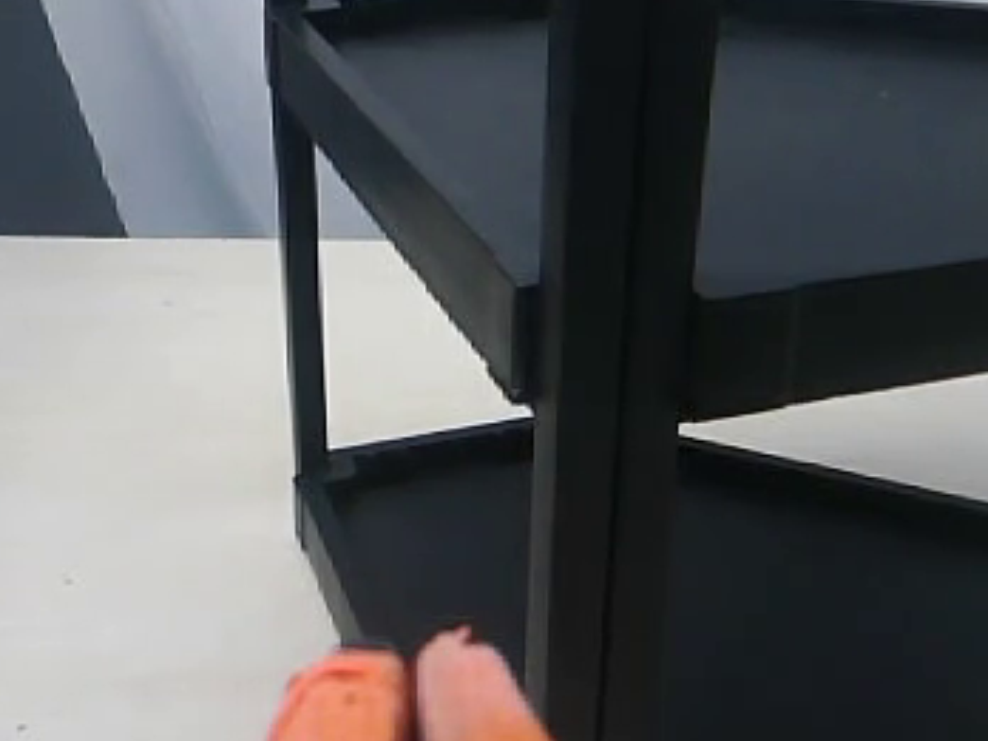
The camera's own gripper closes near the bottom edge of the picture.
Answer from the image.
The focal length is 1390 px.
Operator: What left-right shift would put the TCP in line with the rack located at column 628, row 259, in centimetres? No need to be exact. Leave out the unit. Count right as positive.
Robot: 3
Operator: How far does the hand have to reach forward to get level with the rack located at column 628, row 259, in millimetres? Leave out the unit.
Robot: 110
